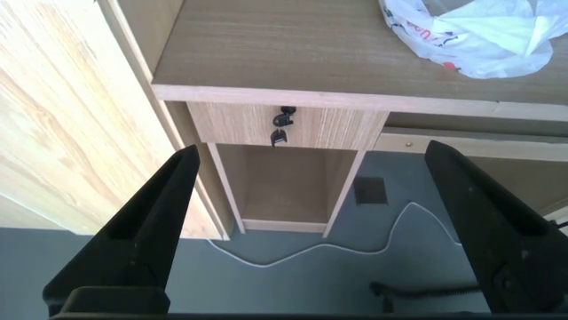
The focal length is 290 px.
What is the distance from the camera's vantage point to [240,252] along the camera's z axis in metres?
0.998

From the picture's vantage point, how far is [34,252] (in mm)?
982

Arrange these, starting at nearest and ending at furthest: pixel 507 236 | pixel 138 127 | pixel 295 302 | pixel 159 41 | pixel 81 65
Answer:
1. pixel 507 236
2. pixel 81 65
3. pixel 159 41
4. pixel 138 127
5. pixel 295 302

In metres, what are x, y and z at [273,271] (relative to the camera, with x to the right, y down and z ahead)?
(-0.030, 0.343, 0.969)

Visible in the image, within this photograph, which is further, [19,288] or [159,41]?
[19,288]

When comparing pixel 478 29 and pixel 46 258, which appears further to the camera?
pixel 46 258

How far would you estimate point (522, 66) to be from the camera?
1.192ft

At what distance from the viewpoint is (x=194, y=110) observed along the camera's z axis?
17.74 inches

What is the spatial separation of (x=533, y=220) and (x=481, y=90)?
36.2 centimetres

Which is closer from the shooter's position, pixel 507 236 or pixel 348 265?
pixel 507 236

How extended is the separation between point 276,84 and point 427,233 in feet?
3.070

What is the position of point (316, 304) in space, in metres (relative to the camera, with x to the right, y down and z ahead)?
(0.106, 0.431, 0.923)

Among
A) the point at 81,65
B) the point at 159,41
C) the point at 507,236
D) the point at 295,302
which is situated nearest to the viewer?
the point at 507,236

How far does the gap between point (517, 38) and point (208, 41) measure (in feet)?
1.263

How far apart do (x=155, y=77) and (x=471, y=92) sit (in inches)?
15.81

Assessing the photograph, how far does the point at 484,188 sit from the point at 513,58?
1.202ft

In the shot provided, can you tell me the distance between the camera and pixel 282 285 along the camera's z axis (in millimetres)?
947

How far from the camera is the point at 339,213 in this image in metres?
1.085

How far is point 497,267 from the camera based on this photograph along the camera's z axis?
0.087 m

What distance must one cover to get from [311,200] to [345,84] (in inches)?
24.51

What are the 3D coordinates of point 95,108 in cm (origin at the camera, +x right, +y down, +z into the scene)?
(-25.1, -8.0, 38.7)

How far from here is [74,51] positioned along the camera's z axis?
30.6cm

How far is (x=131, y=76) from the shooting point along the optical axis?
0.330 meters
